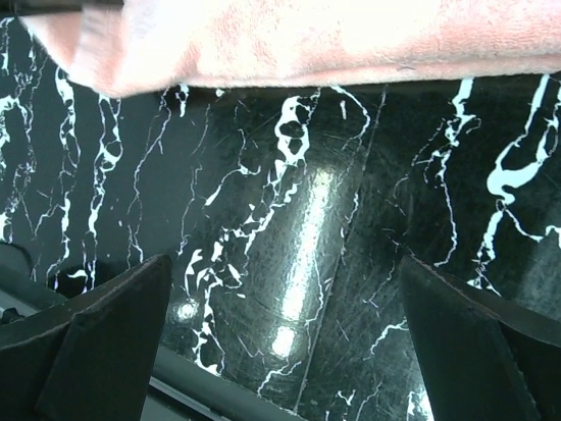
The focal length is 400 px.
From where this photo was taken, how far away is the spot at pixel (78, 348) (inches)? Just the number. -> 3.3
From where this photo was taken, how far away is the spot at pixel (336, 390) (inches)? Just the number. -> 9.8
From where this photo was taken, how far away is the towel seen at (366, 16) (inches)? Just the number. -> 8.1
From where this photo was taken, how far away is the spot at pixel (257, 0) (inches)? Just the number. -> 9.0
